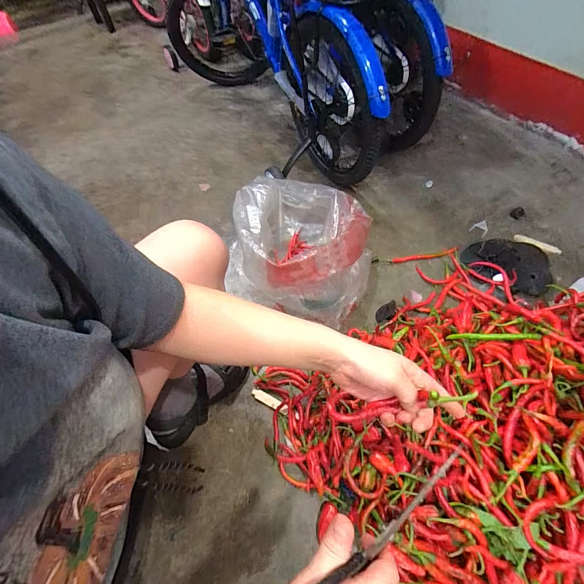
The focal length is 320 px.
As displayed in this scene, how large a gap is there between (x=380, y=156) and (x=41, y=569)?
120.5 centimetres

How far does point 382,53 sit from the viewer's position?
0.99m

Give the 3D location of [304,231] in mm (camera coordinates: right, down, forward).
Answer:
(35, -178, 937)

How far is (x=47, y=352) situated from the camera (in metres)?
0.16

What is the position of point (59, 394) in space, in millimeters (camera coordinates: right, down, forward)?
(-119, 52, 163)

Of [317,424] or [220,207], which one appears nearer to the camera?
[317,424]

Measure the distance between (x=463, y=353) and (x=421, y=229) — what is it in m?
0.48

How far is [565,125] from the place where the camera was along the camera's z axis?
111.0cm

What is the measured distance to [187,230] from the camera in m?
0.42

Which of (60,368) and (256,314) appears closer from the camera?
(60,368)

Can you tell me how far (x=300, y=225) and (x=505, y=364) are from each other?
2.006 ft

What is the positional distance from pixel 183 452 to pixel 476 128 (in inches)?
54.76

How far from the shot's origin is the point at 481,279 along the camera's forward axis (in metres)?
0.82

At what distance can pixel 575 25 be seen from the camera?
0.98 meters

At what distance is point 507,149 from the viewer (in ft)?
3.62

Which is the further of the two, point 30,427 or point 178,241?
point 178,241

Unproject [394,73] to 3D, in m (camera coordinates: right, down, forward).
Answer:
(0.326, -0.697, 1.019)

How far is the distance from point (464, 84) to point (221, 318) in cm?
151.2

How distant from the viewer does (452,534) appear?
1.356ft

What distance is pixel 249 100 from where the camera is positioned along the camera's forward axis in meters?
1.35

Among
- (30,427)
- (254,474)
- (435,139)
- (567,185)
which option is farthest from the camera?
(435,139)

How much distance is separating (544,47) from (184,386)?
1517mm

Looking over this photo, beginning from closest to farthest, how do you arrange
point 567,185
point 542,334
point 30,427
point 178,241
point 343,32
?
point 30,427 → point 178,241 → point 542,334 → point 343,32 → point 567,185
